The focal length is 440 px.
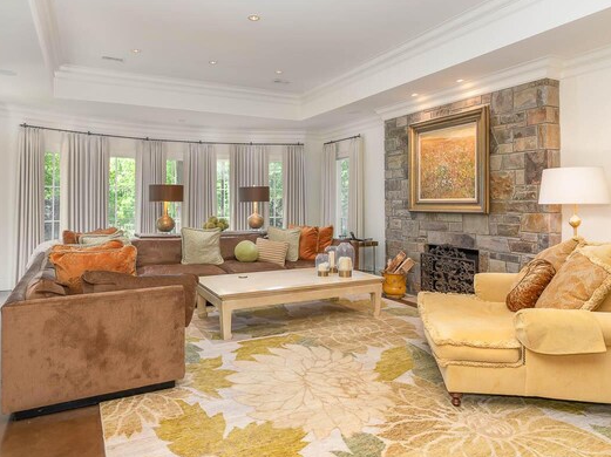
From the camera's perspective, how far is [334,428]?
2.34 metres

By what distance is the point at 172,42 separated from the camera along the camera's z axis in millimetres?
4625

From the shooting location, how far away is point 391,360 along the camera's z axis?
334 centimetres

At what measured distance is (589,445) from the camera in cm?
220

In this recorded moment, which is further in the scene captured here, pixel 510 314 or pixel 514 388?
pixel 510 314

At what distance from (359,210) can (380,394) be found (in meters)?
4.57

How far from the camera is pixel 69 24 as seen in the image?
408cm

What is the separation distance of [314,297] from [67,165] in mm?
4588

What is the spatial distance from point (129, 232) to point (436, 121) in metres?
5.05

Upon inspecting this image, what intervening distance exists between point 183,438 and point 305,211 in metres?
6.29

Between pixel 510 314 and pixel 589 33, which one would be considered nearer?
pixel 510 314

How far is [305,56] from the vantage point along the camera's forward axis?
5126mm

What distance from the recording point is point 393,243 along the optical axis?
6.22 meters

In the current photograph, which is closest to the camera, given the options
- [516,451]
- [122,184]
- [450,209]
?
[516,451]

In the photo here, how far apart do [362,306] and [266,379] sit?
2.25 m

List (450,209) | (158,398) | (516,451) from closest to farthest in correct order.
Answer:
(516,451) < (158,398) < (450,209)

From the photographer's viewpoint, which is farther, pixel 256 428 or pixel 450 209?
pixel 450 209

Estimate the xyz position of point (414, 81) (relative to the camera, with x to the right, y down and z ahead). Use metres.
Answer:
(1.20, -1.63, 4.87)

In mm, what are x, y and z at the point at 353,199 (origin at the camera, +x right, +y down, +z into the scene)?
(789, -480, 7309)

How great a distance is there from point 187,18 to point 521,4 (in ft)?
9.58

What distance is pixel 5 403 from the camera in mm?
2325

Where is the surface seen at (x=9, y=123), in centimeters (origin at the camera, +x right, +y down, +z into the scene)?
(-420, -149, 612)

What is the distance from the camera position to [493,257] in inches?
187
